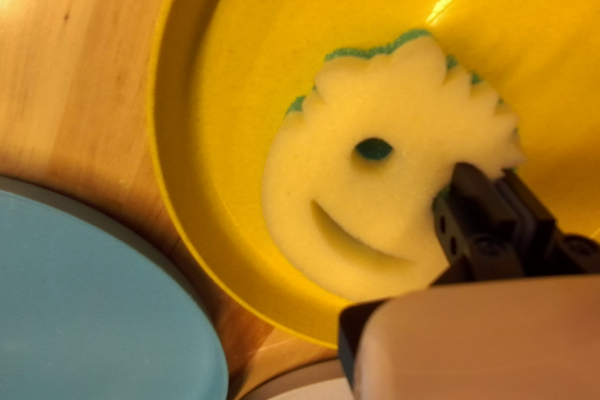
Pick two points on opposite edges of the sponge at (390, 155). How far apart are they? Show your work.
Actual span ≈ 9.6 cm
Endpoints: (305, 276), (456, 63)
Apparent span = √((456 - 305)² + (276 - 63)²) = 261 px
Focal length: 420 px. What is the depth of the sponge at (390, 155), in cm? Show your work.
Distance = focal length × actual span / apparent span = 420 × 9.6 / 261 = 15.4 cm
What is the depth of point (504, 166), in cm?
14.4
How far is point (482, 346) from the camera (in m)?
0.067
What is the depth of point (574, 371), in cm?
6.3
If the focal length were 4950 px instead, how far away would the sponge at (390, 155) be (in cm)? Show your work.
Distance = focal length × actual span / apparent span = 4950 × 9.6 / 261 = 182.1 cm
